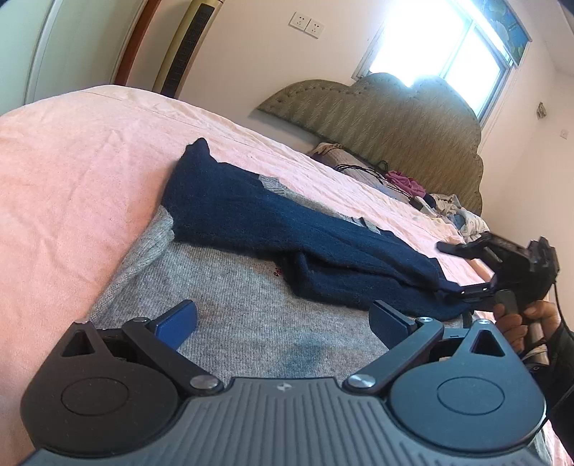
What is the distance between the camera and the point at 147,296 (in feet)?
0.434

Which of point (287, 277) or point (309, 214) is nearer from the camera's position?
point (287, 277)

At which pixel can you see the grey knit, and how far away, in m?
[230,323], 0.147 m

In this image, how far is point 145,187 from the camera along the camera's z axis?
0.218 m

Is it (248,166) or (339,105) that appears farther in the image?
(339,105)

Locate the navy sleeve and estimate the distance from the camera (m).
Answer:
(287,229), 0.222 m

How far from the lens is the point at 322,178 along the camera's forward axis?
1.674 feet

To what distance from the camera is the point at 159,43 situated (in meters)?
0.948

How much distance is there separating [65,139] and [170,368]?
0.943 ft

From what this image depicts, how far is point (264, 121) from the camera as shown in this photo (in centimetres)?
127.6

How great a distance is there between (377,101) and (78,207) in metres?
1.477

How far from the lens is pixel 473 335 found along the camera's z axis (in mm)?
72

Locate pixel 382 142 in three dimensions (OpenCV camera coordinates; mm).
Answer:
(567, -556, 1401)

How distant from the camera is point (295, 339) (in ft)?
0.520

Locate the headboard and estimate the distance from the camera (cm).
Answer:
(387, 122), 133.3 cm

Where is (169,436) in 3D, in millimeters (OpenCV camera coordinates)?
(-23, 39, 39)

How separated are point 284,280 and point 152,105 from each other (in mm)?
441

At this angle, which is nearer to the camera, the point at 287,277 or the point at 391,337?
the point at 391,337

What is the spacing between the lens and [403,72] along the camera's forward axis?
123.7cm

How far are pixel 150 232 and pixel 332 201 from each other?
0.325m
